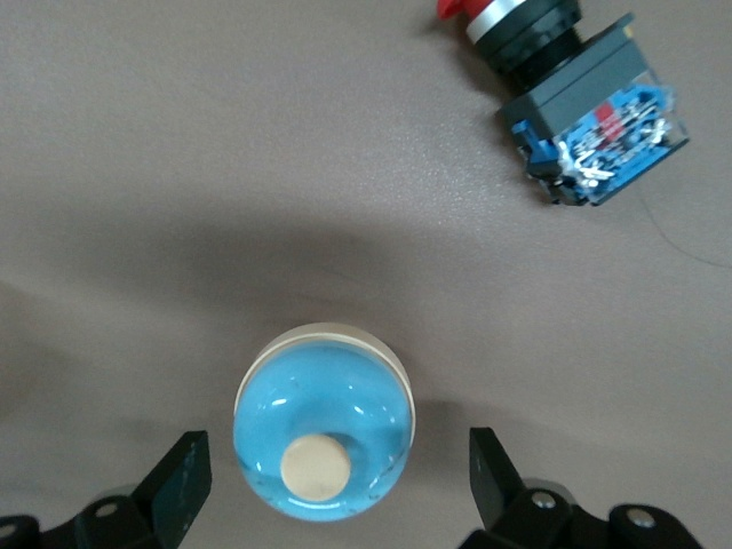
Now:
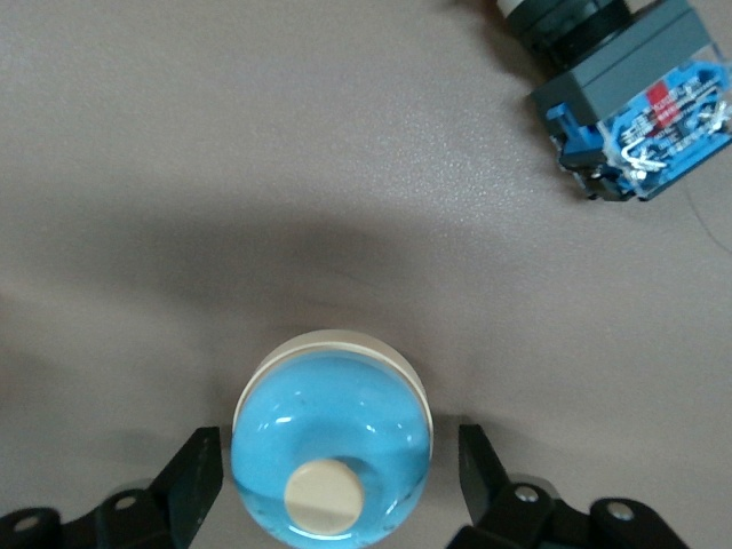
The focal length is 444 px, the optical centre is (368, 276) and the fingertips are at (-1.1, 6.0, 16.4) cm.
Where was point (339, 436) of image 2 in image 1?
[329, 415]
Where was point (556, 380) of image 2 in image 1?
[527, 367]
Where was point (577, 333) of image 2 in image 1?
[545, 324]
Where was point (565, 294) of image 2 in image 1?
[534, 289]
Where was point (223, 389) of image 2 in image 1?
[225, 377]
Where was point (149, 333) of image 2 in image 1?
[157, 327]
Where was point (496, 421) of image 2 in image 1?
[475, 406]
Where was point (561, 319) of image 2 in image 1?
[530, 312]
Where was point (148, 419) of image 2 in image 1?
[156, 405]
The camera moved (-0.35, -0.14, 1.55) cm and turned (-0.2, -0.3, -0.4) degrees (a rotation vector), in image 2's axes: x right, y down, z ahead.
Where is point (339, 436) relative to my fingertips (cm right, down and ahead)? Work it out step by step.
Same point in image 1: (329, 415)
Lens distortion: small
Corrected for the turn = (329, 415) rotated by (0.2, 0.3, 0.4) degrees = (330, 413)
Parallax in y = 413 - 436 = -23 px
Pixels from centre = 413 - 276 = 137 px
Depth = (focal length * move down - pixels from centre * move ahead) / parallax = (444 * (-0.14) - 137 * 1.55) / (-23) = (-62.16 - 212.35) / (-23) = -274.51 / (-23) = 11.9 cm
Right of the camera = (x - centre x) * depth / focal length = (339 - 368) * 11.9 / 444 = -0.8 cm
Down from the camera = (y - centre y) * depth / focal length = (436 - 276) * 11.9 / 444 = 4.3 cm
Offset = (right, down, depth) - fingertips = (-0.8, 4.3, 11.9) - (-1.1, 6.0, 16.4) = (0.3, -1.7, -4.5) cm
Would closing now pinch that exact spot? no
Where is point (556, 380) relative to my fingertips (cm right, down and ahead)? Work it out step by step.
Same point in image 1: (527, 367)
Lens distortion: small
Corrected for the turn = (527, 367) rotated by (0.2, 0.3, 0.4) degrees = (529, 367)
Parallax in x = 529 - 556 = -27 px
Pixels from centre = 529 - 368 = 161 px
Depth = (focal length * move right - pixels from centre * move ahead) / parallax = (444 * (-0.35) - 161 * 1.55) / (-27) = (-155.4 - 249.55) / (-27) = -404.95 / (-27) = 15.0 cm
Right of the camera = (x - centre x) * depth / focal length = (556 - 368) * 15.0 / 444 = 6.4 cm
Down from the camera = (y - centre y) * depth / focal length = (380 - 276) * 15.0 / 444 = 3.5 cm
Offset = (right, down, depth) - fingertips = (6.4, 3.5, 15.0) - (-1.1, 6.0, 16.4) = (7.5, -2.5, -1.4) cm
Would closing now pinch that exact spot? no
